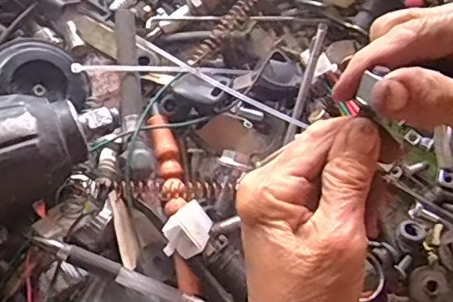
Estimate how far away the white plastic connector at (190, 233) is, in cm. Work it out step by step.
Opposite edges: (187, 202), (187, 259)
Physical size ≈ 3.3 cm
Size in pixels = 259 - 202 = 57 px
Focal length ≈ 560 px
Depth = focal length * physical size / size in pixels = 560 * 3.3 / 57 = 32.4 cm
